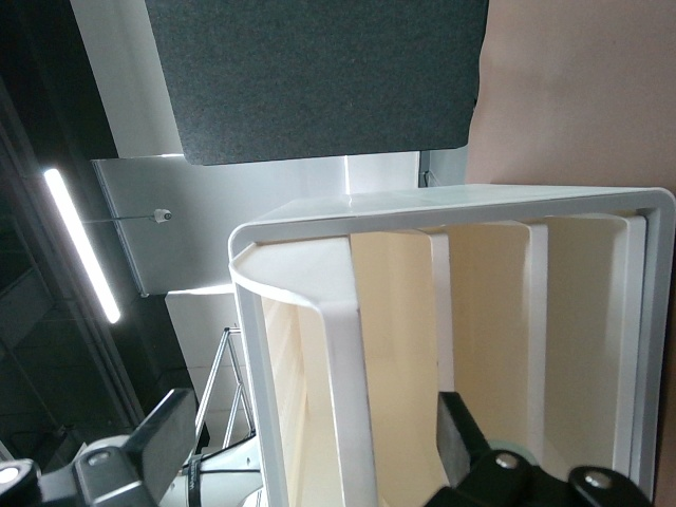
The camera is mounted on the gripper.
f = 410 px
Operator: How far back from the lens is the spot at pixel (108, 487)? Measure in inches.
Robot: 3.5
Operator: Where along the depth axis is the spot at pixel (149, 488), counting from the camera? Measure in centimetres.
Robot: 9.8
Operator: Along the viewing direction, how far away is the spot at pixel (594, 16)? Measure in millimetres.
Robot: 342
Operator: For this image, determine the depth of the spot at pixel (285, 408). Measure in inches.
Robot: 13.5
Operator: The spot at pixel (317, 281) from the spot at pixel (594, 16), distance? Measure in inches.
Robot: 13.4
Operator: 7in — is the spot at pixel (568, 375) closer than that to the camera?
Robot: No.
